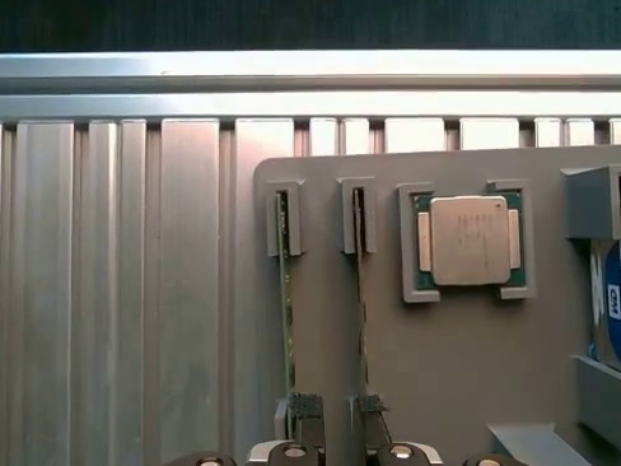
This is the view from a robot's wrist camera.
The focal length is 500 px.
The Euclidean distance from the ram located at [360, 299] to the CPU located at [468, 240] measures 60 millimeters.
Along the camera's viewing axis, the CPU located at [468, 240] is 242 millimeters out.
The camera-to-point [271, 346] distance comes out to 263 millimeters.
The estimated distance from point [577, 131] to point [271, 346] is 198 millimeters.
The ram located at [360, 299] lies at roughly 248 millimeters from the camera.
